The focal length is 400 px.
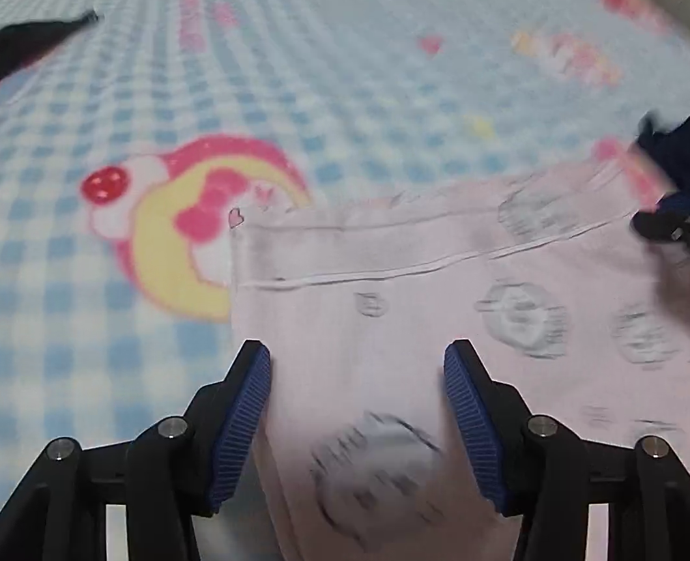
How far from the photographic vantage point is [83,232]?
0.161 meters

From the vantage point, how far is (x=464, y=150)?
23.9cm

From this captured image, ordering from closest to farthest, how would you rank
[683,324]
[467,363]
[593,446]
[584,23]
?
[593,446]
[467,363]
[683,324]
[584,23]

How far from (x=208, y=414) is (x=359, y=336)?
0.074 m

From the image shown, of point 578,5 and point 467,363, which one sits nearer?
point 467,363

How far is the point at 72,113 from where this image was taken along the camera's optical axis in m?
0.215

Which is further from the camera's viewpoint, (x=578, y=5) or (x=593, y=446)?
(x=578, y=5)

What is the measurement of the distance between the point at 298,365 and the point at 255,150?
12.9cm

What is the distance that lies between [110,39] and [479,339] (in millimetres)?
404

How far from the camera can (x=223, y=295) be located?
0.505 ft

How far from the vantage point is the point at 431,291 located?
0.169 m

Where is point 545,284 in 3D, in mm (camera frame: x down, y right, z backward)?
(3, 100, -184)

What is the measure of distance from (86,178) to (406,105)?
0.215 m

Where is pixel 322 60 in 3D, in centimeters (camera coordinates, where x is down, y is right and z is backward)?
(-17.8, -1.9, -29.0)

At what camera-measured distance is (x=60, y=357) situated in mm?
125

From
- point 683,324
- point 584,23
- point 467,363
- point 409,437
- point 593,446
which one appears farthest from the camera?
point 584,23

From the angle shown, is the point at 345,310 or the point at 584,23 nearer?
the point at 345,310

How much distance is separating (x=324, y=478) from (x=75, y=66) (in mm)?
361

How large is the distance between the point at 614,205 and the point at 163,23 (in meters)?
0.442

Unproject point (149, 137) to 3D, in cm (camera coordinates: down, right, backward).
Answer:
(-8.3, -11.7, -20.8)

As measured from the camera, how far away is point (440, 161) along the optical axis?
0.229 m

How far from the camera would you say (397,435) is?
5.06 inches

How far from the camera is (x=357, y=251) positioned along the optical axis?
0.571 feet
